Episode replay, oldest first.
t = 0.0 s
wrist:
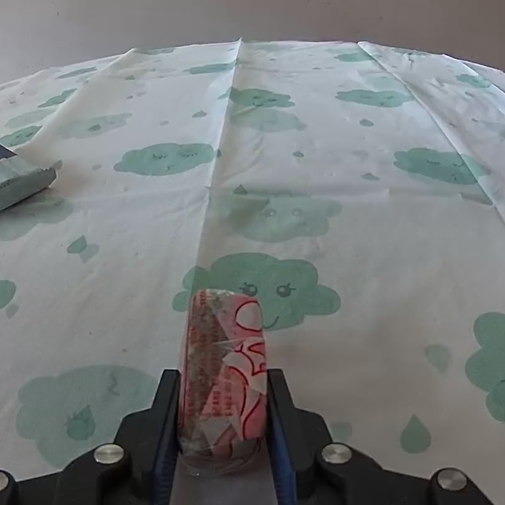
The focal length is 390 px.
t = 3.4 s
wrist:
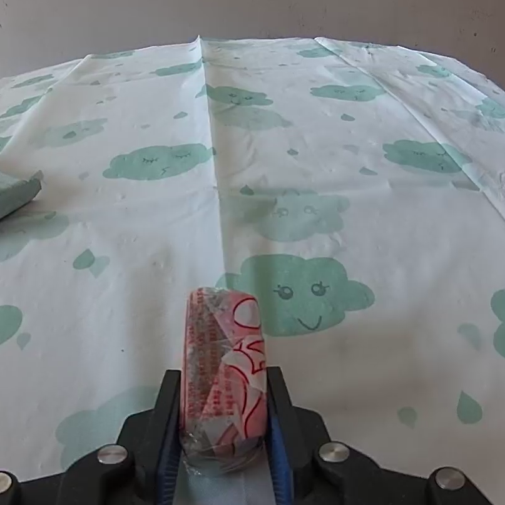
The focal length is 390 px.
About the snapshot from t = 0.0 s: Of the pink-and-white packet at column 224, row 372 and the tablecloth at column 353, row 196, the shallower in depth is the pink-and-white packet.
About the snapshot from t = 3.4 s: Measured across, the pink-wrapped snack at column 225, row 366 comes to 2.3 cm.
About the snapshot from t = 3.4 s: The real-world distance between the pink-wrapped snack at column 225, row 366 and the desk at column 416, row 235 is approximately 13.3 cm.
